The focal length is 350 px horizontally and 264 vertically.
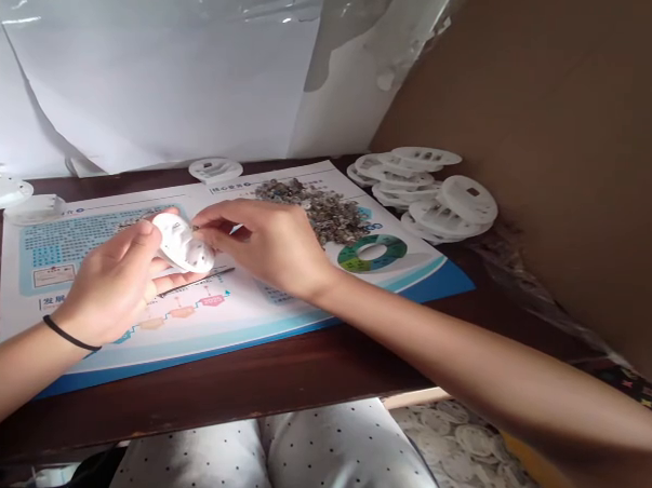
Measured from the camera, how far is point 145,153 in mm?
413

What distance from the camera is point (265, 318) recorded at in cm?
29.0

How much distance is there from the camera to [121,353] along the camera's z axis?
0.743 feet

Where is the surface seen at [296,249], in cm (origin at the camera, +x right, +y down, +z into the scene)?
(-2.1, 0.5, 24.6)

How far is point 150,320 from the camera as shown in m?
0.26

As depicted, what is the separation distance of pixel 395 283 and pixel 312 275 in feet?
0.41

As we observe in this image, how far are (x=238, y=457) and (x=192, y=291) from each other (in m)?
0.27

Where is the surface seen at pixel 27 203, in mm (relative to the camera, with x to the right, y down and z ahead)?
(-325, -65, 314)

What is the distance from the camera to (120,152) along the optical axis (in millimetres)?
396

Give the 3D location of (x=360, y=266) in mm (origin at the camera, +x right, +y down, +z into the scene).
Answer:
(31, 31, 368)

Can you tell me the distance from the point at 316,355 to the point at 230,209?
165 millimetres

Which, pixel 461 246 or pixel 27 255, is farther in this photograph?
pixel 461 246

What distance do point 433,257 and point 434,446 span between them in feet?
2.34

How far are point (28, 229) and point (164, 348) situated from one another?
24.0 cm

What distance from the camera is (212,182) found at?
426mm

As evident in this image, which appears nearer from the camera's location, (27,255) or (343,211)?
(27,255)

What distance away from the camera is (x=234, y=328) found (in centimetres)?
27.4

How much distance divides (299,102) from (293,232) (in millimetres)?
286

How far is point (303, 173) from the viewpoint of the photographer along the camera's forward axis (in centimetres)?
48.1

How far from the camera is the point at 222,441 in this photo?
1.162 feet
